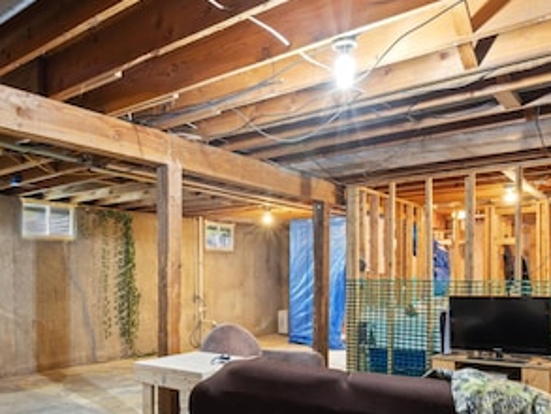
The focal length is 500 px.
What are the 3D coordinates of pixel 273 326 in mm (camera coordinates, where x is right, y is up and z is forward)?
(-67, -2370, 9585)

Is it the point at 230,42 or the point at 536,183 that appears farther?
the point at 536,183

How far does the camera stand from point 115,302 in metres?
6.91

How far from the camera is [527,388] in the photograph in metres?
1.70

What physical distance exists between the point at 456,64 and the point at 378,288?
2.97m

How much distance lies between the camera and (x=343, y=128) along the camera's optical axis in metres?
4.24

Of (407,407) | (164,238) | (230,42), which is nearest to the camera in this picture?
(407,407)

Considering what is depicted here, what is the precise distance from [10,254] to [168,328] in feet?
11.5

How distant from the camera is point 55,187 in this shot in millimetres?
5676

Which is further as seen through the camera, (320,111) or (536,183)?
(536,183)

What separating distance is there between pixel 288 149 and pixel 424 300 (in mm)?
2107

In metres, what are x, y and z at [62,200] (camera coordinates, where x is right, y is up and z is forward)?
(-2.86, 0.07, 6.51)

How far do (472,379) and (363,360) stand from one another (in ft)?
12.3

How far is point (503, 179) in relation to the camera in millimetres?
6071

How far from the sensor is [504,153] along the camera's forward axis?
476cm

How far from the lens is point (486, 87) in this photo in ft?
11.0

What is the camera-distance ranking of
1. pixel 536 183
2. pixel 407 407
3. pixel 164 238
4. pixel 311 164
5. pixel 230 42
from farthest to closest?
pixel 536 183, pixel 311 164, pixel 164 238, pixel 230 42, pixel 407 407

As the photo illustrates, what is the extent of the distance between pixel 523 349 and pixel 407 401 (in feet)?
10.0

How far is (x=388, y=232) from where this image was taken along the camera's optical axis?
616 centimetres

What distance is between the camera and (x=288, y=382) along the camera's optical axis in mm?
2053

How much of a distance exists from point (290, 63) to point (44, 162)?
8.14ft

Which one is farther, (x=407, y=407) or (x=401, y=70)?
(x=401, y=70)

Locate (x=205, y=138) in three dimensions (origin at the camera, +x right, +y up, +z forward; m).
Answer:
(-0.58, 0.52, 4.10)
